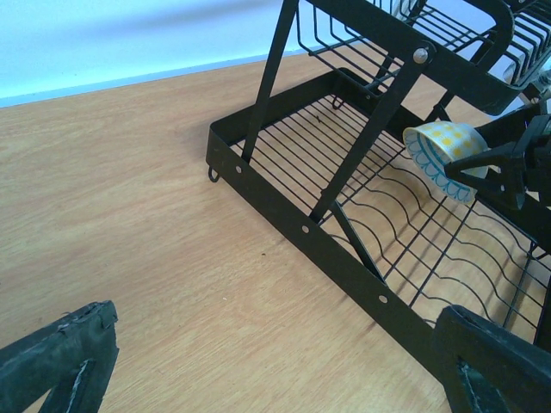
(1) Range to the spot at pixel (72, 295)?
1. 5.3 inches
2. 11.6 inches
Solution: 2
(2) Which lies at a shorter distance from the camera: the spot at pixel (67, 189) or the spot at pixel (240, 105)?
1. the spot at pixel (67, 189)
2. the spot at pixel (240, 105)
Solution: 1
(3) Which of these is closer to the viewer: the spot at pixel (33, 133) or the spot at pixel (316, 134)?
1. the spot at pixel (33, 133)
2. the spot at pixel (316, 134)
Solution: 1
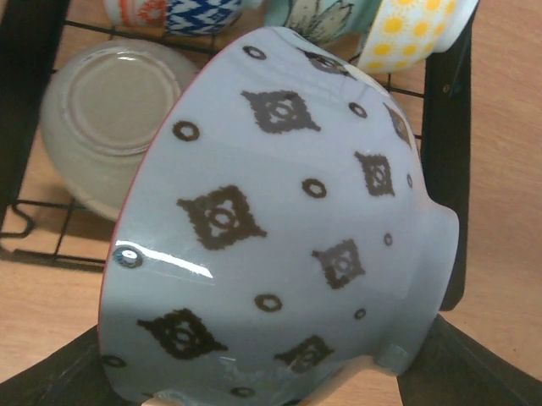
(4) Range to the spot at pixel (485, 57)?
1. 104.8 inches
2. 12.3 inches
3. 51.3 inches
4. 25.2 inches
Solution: 2
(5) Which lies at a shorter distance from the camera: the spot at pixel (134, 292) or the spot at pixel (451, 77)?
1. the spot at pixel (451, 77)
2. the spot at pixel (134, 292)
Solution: 2
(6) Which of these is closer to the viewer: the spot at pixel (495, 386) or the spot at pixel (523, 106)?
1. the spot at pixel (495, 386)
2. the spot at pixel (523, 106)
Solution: 1
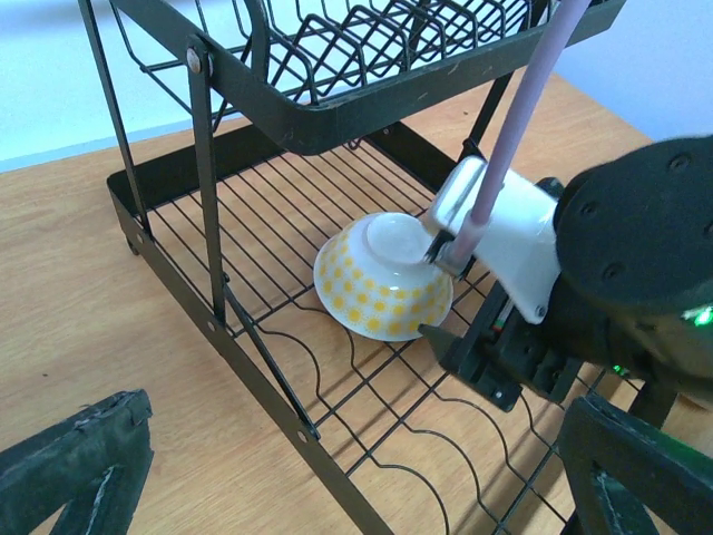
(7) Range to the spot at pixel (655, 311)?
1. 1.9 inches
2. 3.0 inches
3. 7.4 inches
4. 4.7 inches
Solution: 4
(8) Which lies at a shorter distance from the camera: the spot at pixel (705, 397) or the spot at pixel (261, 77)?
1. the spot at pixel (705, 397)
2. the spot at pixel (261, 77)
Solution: 2
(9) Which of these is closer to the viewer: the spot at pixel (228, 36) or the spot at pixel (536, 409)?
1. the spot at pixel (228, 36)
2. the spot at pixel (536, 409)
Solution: 2
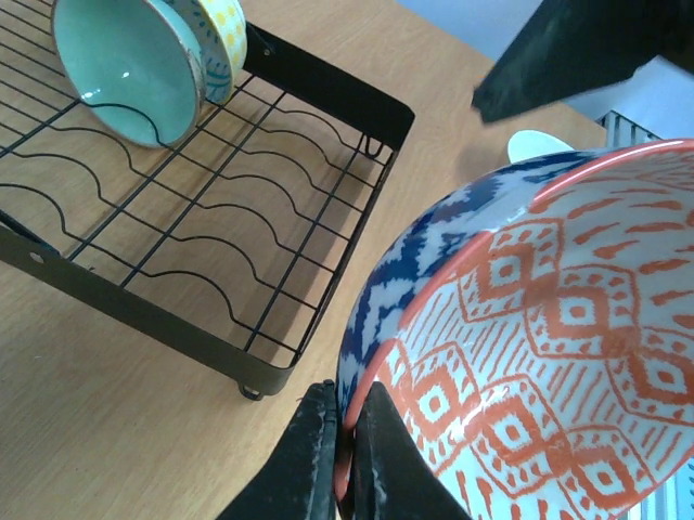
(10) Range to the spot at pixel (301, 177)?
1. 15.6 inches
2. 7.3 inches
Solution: 1
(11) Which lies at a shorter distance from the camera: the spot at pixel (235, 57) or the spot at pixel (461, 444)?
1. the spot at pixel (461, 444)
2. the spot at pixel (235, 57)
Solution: 1
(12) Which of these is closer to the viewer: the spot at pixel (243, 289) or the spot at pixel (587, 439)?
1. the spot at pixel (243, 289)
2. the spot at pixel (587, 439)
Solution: 2
